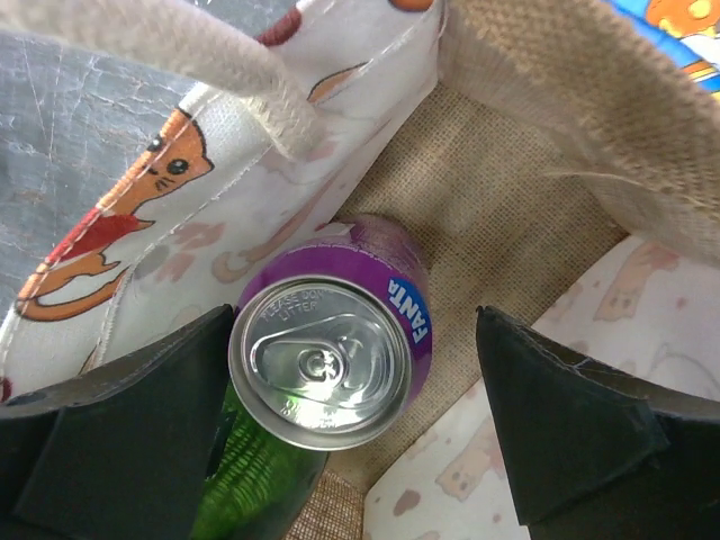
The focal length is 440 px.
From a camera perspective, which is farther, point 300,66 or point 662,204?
point 662,204

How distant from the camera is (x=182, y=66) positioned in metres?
0.061

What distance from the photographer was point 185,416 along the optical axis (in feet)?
0.350

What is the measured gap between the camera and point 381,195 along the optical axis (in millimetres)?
223

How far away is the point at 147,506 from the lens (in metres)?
0.088

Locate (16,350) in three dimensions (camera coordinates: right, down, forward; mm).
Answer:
(-81, 19, 102)

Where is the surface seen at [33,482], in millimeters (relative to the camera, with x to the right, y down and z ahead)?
(-43, 28, 58)

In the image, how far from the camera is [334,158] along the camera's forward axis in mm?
136

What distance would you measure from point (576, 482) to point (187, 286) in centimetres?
12.9

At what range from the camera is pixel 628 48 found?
6.7cm

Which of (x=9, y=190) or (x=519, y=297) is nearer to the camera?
(x=519, y=297)

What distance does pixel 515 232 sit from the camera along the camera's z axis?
0.713ft

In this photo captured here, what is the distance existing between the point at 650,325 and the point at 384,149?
0.446 ft

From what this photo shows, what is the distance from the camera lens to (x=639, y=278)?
0.560 feet

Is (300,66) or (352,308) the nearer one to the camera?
(300,66)

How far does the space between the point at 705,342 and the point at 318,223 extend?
0.516 feet

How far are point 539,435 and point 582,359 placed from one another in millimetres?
20

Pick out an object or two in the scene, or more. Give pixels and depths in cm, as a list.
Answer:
- beverage (321, 362): 12.4 cm
- green bottle (253, 500): 13.9 cm
